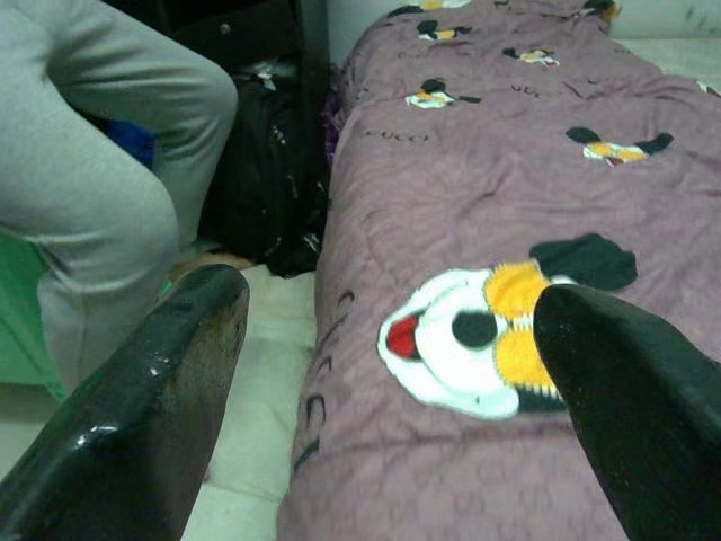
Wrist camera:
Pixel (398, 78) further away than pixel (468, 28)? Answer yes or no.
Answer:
no
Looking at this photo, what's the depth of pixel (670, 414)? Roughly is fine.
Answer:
6 cm
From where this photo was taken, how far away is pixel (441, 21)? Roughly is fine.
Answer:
116 cm
